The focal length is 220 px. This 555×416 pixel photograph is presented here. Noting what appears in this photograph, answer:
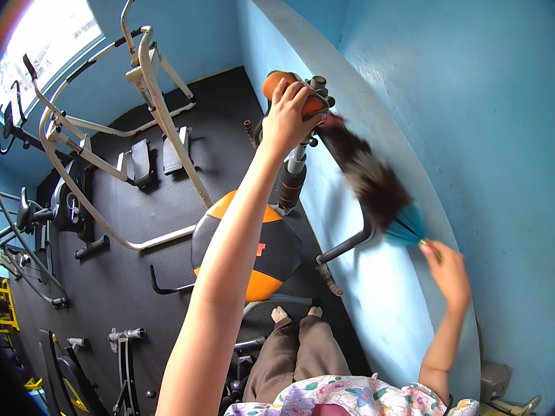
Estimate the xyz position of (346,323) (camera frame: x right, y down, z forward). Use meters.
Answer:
(0.411, 0.724, 1.146)

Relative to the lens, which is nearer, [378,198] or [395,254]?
[378,198]

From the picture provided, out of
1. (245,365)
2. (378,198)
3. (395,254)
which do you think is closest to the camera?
(378,198)

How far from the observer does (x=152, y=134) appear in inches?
60.87

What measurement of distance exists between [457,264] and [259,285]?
2.173 ft

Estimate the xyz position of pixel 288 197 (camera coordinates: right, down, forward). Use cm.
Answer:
(3.8, -3.6, 72.0)

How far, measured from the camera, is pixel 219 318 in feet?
0.623

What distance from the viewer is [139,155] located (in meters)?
1.368

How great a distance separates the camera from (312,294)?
3.829 ft

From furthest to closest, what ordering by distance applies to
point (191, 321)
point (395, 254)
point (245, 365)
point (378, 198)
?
point (245, 365) > point (395, 254) > point (378, 198) > point (191, 321)

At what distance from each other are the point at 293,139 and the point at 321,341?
670mm

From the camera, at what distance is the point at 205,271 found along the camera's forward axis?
0.687 ft

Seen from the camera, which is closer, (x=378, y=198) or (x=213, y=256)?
(x=213, y=256)

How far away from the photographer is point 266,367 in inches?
19.91

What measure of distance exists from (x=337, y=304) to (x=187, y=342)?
1.191 m

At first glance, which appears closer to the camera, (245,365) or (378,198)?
(378,198)

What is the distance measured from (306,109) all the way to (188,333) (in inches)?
13.39

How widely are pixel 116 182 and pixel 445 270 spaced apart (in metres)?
2.082

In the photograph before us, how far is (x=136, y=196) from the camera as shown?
4.600ft

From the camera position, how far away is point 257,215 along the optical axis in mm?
246

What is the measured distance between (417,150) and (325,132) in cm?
141.3

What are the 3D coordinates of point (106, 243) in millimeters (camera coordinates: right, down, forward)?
(-1407, 297, 1310)

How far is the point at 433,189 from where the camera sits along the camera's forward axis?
0.401 meters
